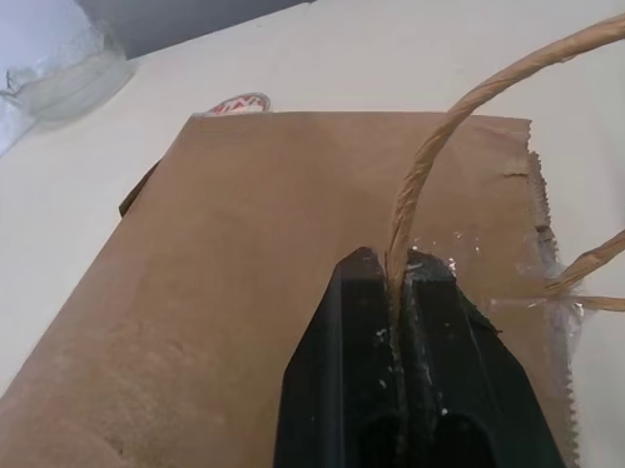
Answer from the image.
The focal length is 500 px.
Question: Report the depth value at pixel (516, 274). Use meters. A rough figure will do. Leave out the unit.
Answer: 0.12

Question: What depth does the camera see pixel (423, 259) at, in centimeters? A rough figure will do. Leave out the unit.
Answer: 8

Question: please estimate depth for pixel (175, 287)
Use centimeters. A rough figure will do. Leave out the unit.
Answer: 14

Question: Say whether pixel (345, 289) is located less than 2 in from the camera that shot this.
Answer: no

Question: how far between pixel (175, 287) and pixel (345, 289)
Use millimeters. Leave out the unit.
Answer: 74

